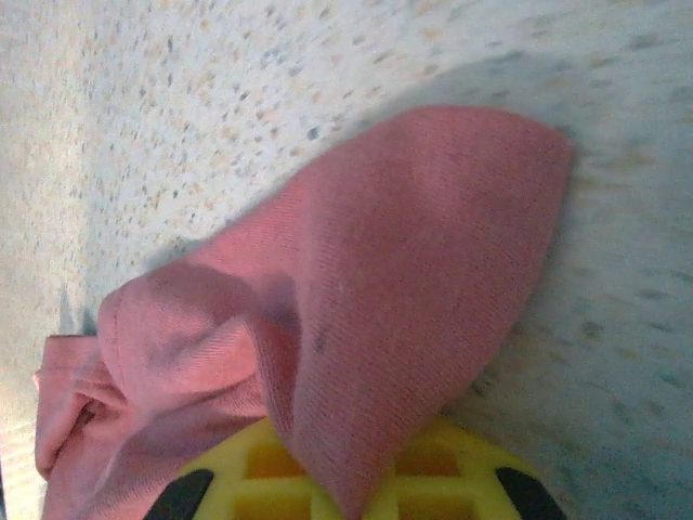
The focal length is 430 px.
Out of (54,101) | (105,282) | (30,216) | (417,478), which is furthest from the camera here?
(30,216)

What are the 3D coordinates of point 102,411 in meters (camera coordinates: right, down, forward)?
(-0.120, 0.072, 0.206)

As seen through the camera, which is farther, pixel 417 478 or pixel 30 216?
pixel 30 216

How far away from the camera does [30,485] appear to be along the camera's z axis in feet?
1.291

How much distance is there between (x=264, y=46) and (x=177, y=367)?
0.318ft

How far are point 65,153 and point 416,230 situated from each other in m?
0.234

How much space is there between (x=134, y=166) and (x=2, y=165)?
235 mm

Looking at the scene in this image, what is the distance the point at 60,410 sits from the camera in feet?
0.705

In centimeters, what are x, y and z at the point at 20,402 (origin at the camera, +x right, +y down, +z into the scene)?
(-29.7, 12.5, 38.0)

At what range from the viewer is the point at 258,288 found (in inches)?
4.69

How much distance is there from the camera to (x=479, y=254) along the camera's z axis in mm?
71

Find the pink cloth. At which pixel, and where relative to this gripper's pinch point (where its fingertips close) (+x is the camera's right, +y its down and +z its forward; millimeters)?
[379, 303], offset (4, -28, -21)

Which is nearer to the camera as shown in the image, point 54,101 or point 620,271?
point 620,271

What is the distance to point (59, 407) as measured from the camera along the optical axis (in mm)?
218

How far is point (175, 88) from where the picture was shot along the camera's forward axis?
14.9 cm

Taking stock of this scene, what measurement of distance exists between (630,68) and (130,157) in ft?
0.582

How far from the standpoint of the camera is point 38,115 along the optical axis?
0.831 feet

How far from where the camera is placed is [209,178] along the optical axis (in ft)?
0.461
